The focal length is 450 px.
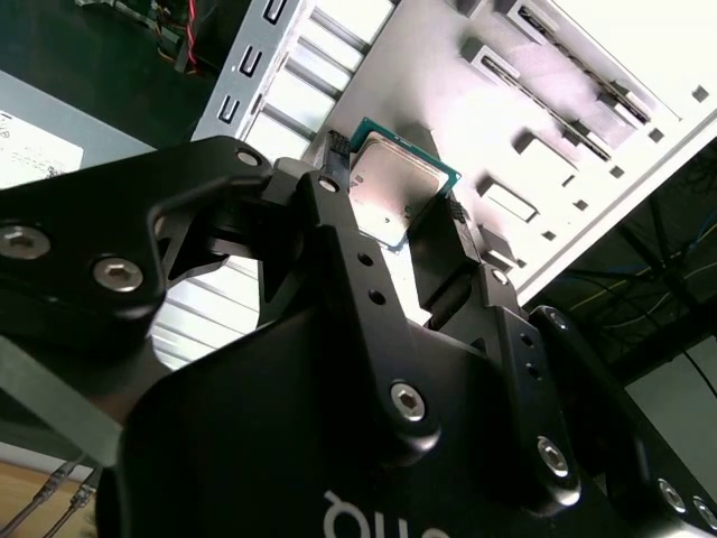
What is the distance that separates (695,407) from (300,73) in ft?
4.621

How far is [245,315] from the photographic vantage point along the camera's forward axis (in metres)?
0.483

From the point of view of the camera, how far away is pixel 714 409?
3.829 ft

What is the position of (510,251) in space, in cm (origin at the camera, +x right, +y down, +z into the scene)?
(14.2, -1.5, 41.0)

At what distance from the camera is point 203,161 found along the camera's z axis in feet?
0.328

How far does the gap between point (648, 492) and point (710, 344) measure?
4.817 feet

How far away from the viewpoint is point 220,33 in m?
0.182

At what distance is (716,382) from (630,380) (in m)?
0.229

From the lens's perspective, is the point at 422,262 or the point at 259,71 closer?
the point at 422,262

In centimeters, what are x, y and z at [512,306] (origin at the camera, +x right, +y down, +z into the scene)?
(4.1, 1.0, 11.8)

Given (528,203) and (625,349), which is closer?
(528,203)

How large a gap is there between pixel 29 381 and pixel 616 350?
1970 mm

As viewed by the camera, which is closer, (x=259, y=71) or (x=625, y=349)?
(x=259, y=71)

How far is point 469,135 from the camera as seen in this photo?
0.362 m

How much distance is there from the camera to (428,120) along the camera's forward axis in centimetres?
35.5

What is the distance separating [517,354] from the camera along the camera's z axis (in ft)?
0.309

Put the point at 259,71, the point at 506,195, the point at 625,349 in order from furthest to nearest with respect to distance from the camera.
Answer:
the point at 625,349 → the point at 506,195 → the point at 259,71

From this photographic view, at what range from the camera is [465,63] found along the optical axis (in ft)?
1.083

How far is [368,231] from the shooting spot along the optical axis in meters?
0.162

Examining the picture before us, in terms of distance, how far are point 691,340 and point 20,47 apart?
1.504 meters

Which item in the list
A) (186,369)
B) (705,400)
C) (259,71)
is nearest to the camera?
(186,369)

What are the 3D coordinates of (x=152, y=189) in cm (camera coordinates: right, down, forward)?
(-3.9, -1.5, 8.4)

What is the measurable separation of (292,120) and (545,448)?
1.091 ft
